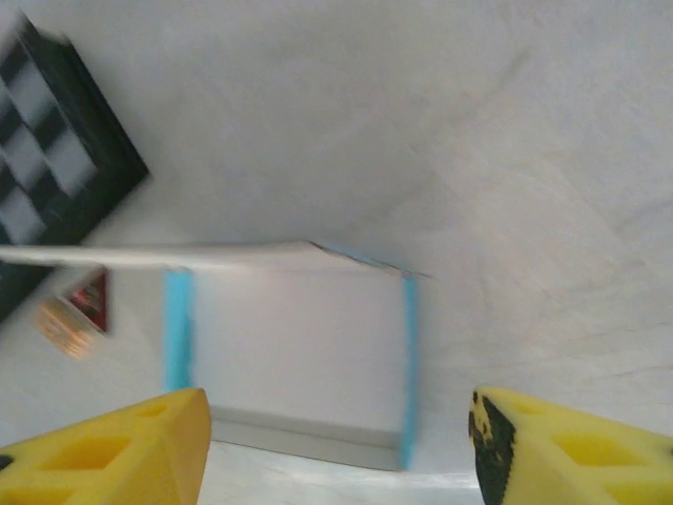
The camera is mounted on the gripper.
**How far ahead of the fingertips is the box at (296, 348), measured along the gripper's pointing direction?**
~19.4 centimetres

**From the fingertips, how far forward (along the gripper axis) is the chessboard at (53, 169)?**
~28.8 centimetres

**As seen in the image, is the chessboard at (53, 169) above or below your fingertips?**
above

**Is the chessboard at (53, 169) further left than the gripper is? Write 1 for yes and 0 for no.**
1

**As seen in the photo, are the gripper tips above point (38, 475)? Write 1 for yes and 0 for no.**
1

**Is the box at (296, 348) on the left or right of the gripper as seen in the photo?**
left

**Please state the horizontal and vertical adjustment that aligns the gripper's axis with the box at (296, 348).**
left: 3.1 centimetres, down: 14.0 centimetres

